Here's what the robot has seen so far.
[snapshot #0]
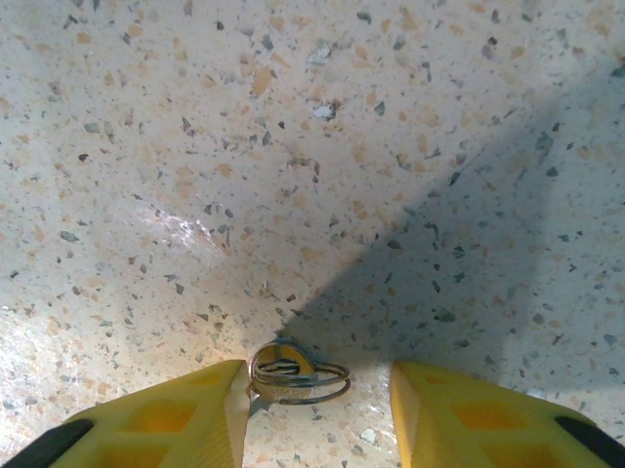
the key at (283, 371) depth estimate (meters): 0.093
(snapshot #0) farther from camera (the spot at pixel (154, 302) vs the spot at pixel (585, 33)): spot at pixel (154, 302)
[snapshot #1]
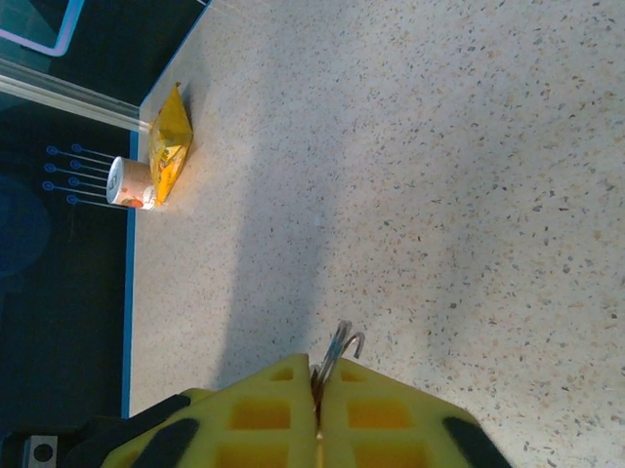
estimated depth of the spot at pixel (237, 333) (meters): 0.392
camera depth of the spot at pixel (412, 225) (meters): 0.255
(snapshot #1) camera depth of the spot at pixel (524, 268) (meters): 0.200
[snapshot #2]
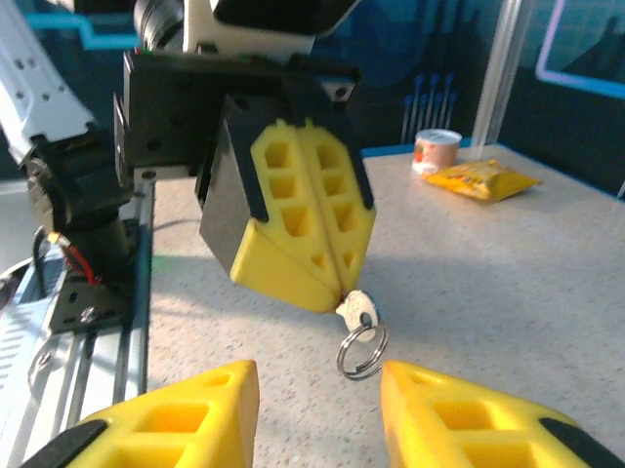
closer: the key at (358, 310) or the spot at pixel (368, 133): key at (358, 310)
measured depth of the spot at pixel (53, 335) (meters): 0.346
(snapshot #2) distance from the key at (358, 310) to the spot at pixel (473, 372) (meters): 0.250
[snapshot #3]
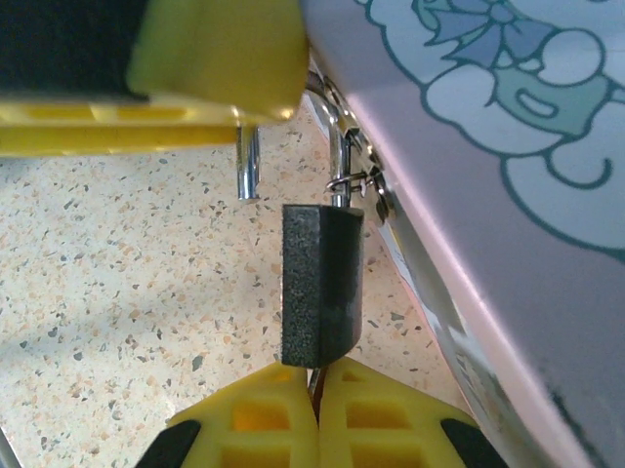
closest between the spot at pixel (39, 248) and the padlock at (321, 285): padlock at (321, 285)
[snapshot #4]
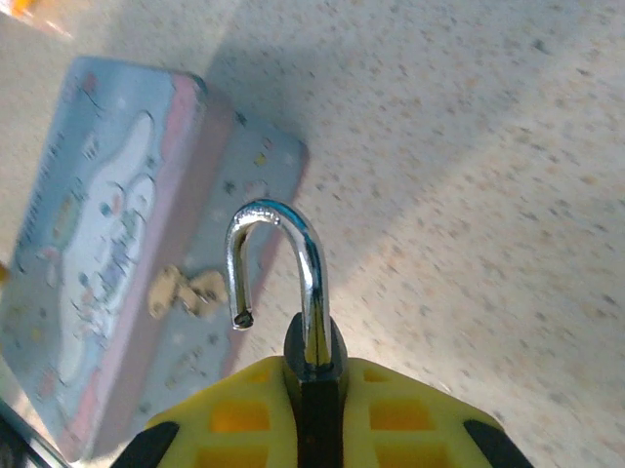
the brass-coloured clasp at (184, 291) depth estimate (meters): 0.168
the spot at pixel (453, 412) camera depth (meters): 0.065
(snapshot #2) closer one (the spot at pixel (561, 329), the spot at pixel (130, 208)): spot at pixel (561, 329)
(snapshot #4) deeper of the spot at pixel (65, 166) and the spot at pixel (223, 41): spot at pixel (223, 41)
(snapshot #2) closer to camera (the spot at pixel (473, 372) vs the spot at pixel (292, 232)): spot at pixel (292, 232)
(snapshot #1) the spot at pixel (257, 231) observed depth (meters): 0.390
